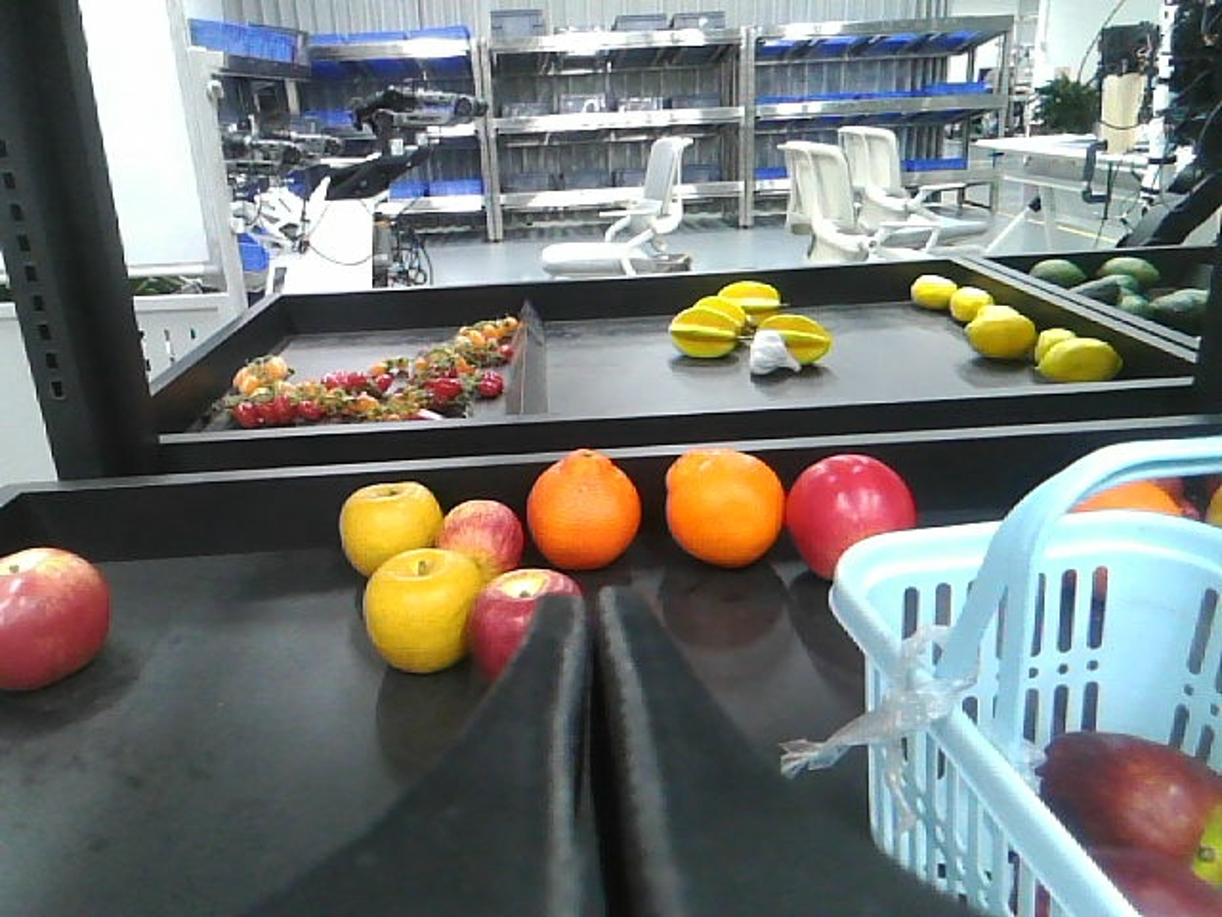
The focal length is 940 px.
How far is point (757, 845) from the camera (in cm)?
6.5
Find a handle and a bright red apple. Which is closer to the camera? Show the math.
Handle: at (1007, 577), depth ≈ 30.7 cm
Bright red apple: at (52, 593), depth ≈ 60.7 cm
Compare the depths: 30.7 < 60.7
Closer to the camera: handle
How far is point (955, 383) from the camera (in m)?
1.181
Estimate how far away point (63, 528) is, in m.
0.792
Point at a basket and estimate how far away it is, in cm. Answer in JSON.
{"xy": [1089, 616], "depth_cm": 48.0}
